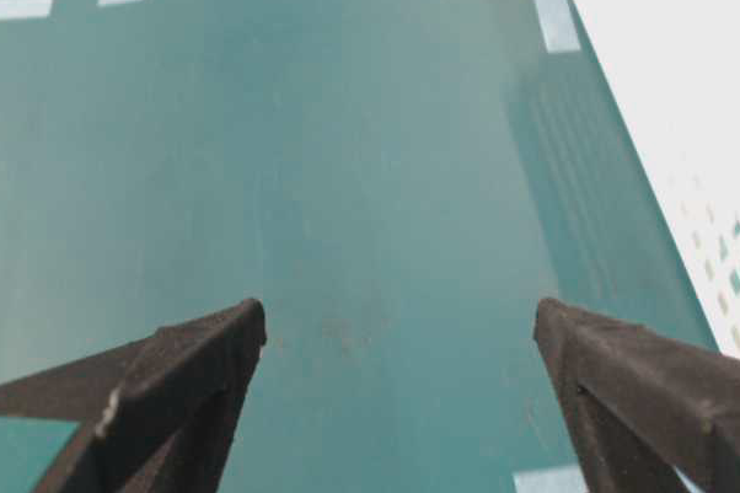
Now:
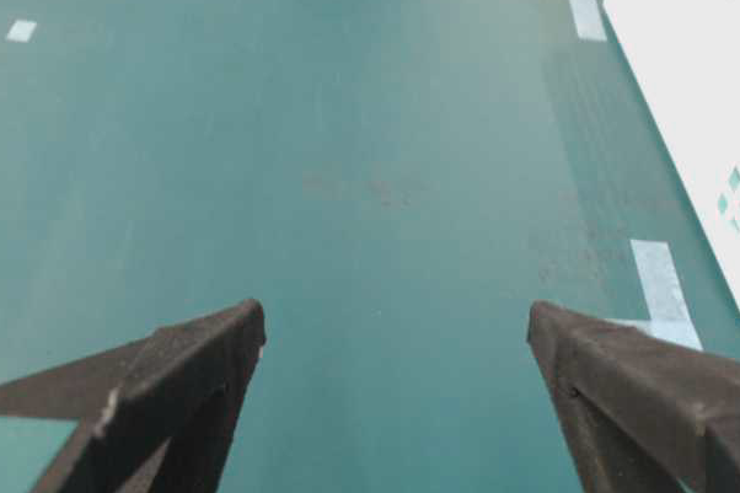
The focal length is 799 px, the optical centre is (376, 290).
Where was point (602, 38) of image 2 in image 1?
[575, 47]
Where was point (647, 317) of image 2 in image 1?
hidden
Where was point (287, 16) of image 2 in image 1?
[209, 94]
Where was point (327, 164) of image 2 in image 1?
[273, 306]
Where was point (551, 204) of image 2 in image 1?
[530, 311]
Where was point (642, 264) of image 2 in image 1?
hidden
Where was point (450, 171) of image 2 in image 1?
[412, 286]
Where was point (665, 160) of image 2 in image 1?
[658, 217]
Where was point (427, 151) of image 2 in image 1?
[384, 263]
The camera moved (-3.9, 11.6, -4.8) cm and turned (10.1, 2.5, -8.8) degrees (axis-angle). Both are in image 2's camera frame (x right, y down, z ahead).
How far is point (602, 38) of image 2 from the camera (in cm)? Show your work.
Match in image 1: (575, 47)
Lens distortion: small
Without the rotation = (575, 47) rotated by (-10.1, -2.5, 8.8) degrees = (555, 224)
Parallax in y = 224 - 38 = 186 px
Pixels from centre = 224 - 290 = -66 px
Depth = (focal length × move down - pixels from centre × move ahead) / parallax = (799 × 11.6 - (-66) × (-4.8)) / 186 = (9268.4 - 316.8) / 186 = 8951.6 / 186 = 48.1 cm
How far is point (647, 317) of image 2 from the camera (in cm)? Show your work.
Match in image 1: hidden, so can't triangulate
Depth ≈ 33.6 cm
